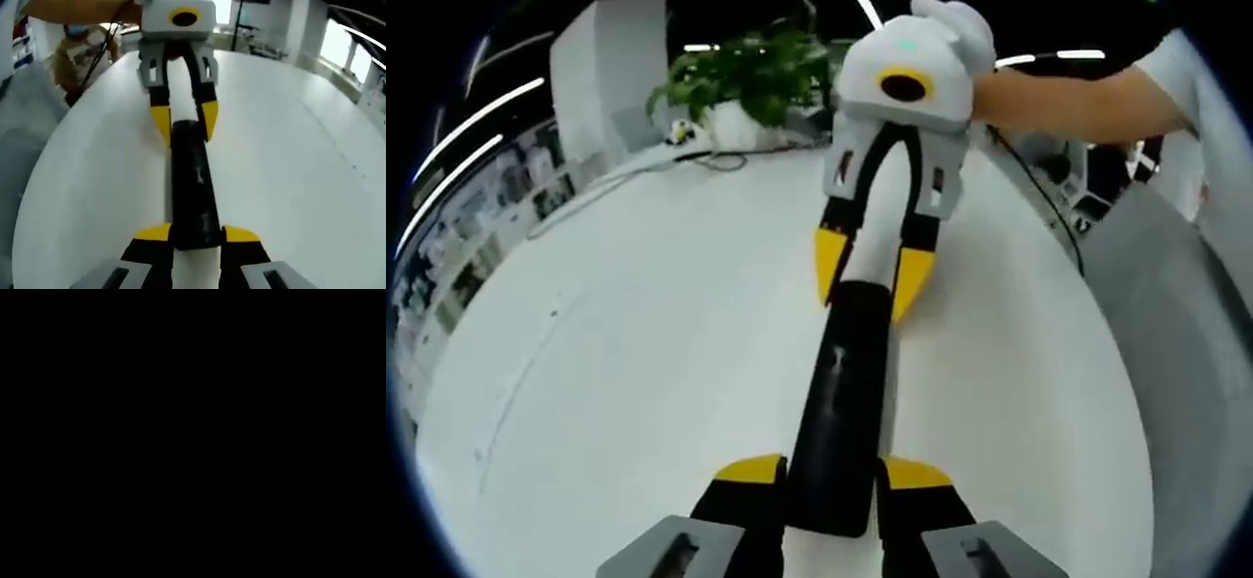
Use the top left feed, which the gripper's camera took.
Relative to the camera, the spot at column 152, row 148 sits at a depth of 8.0 inches.
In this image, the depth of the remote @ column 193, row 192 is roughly 4.8 inches.
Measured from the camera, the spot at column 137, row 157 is 7.5 inches away.
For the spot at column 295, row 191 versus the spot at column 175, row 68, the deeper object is the spot at column 175, row 68.
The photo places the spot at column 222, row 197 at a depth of 6.3 inches.
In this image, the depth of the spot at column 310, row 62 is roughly 89.8 inches.
